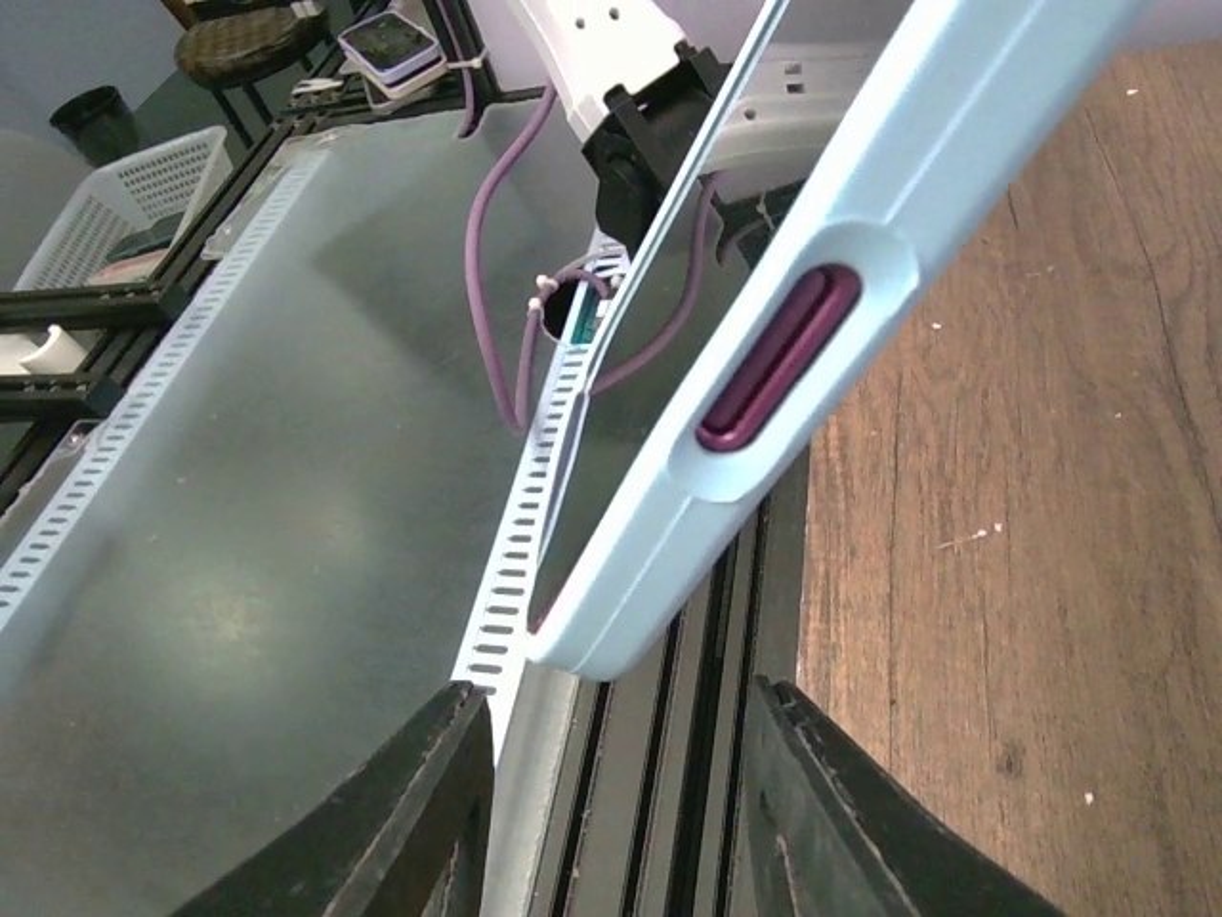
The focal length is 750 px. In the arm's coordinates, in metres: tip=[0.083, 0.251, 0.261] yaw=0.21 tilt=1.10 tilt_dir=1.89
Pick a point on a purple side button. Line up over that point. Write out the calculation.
Purple side button: at (781, 362)
Going straight down, the gripper lands at: (619, 727)
Gap right in the picture: about 0.024 m
Gap up in the picture: about 0.011 m
Picture right, in the arm's axes = (cos(yaw), sin(yaw)) = (cos(0.21), sin(0.21)) = (0.978, 0.208)
Picture up, in the arm's axes = (-sin(yaw), cos(yaw)) = (-0.208, 0.978)
Move = gap right * picture right + gap up * picture up = 0.024 * (0.978, 0.208) + 0.011 * (-0.208, 0.978) = (0.021, 0.016) m
Goal = tip + move = (0.083, 0.251) + (0.021, 0.016) = (0.104, 0.267) m
Length of the move = sqrt(0.021^2 + 0.016^2) = 0.026 m
Lined up to begin with (within 0.02 m)? 0.026 >= 0.02, so no
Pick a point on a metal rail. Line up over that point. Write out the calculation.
Metal rail: at (631, 767)
Going straight down, the gripper lands at: (619, 727)
Gap right in the picture: about -0.048 m
Gap up in the picture: about 0.063 m (as if seen from straight overhead; perspective puts the point's pixel below the landing spot)
Picture right, in the arm's axes = (cos(yaw), sin(yaw)) = (cos(0.21), sin(0.21)) = (0.978, 0.208)
Picture up, in the arm's axes = (-sin(yaw), cos(yaw)) = (-0.208, 0.978)
Move = gap right * picture right + gap up * picture up = -0.048 * (0.978, 0.208) + 0.063 * (-0.208, 0.978) = (-0.060, 0.052) m
Goal = tip + move = (0.083, 0.251) + (-0.060, 0.052) = (0.023, 0.303) m
Length of the move = sqrt((-0.060)^2 + 0.052^2) = 0.079 m
Lined up to begin with (within 0.02 m)? 0.079 >= 0.02, so no
